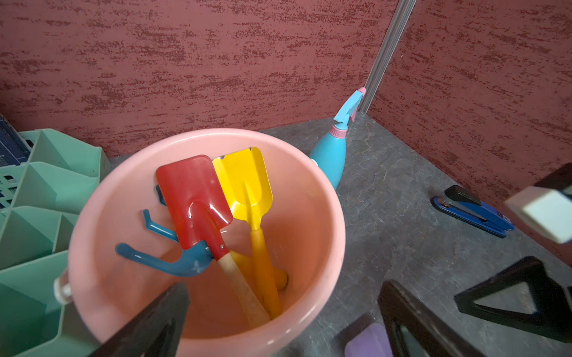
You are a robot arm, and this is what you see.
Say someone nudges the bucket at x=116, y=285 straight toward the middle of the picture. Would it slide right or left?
right
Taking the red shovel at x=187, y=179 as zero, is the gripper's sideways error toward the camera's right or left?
right
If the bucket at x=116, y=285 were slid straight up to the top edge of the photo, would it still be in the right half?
no
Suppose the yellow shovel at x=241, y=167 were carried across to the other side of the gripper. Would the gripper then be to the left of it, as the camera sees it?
yes
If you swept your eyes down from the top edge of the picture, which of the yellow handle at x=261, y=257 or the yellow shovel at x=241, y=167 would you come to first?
the yellow shovel
